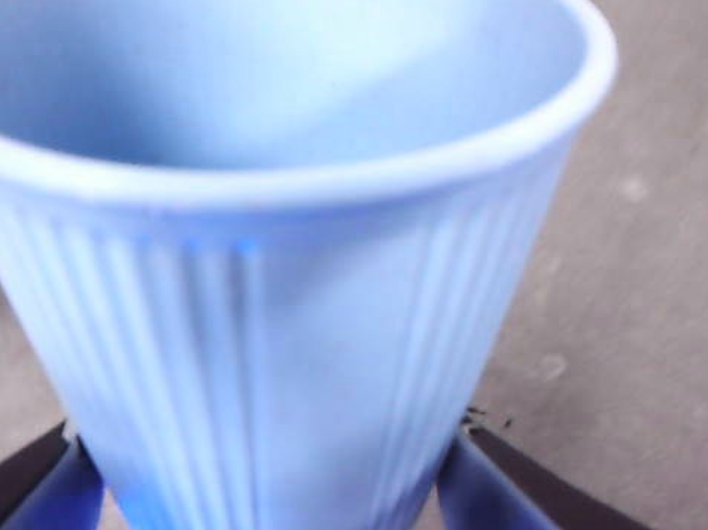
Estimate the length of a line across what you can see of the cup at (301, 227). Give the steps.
Real size ≈ 7.3 cm
Endpoints: (45, 367), (616, 55)
Size in the image = √((616 − 45)² + (367 − 55)²) = 651 px
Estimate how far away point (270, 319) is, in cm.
6.3
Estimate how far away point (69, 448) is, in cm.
10.7
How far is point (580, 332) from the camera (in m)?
0.372
